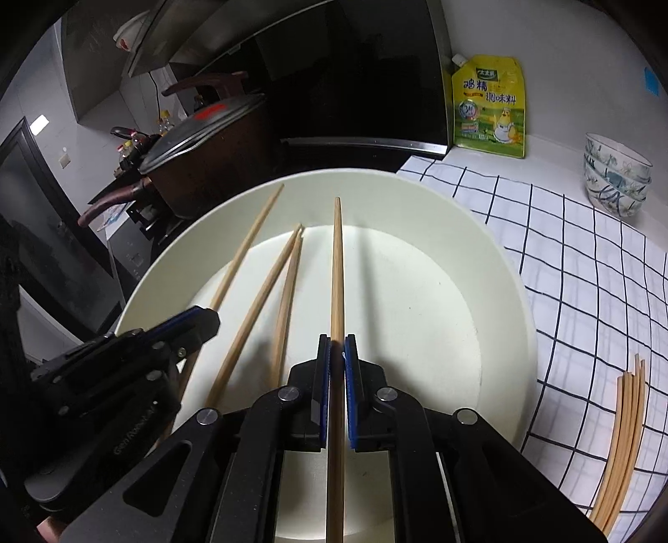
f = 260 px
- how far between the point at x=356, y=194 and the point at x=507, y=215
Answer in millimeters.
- My estimate is 173 millimeters.
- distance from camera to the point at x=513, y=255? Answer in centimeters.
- 20.3 centimeters or so.
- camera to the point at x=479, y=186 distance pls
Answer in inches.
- Close to 10.4 inches.
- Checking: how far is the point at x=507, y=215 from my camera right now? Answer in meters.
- It's 0.230 meters away.
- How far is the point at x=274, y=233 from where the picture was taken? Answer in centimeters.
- The camera is 25.7 centimeters from the point at x=274, y=233.
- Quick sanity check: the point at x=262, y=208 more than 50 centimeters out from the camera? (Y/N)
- N
